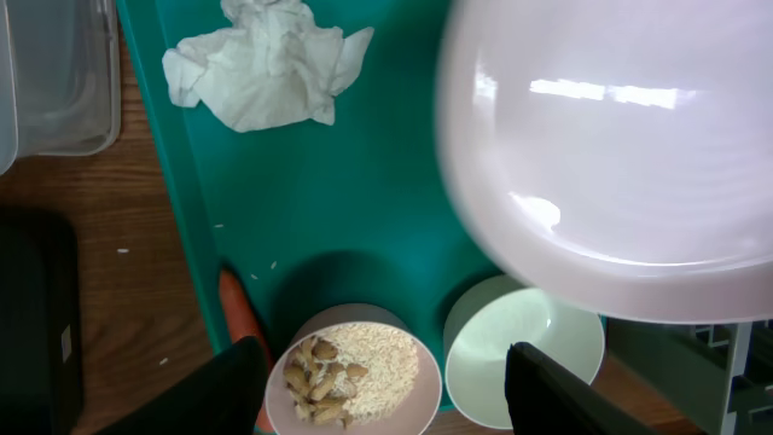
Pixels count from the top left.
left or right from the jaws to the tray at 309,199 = left
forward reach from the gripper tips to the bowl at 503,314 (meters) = 0.167
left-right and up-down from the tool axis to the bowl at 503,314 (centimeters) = 8.8 right, then 12.6 down
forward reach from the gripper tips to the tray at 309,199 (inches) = 6.9
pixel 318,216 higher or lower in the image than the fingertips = higher
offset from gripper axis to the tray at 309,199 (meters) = 0.053 left, then 0.035 down
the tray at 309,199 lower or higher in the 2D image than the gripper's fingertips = higher
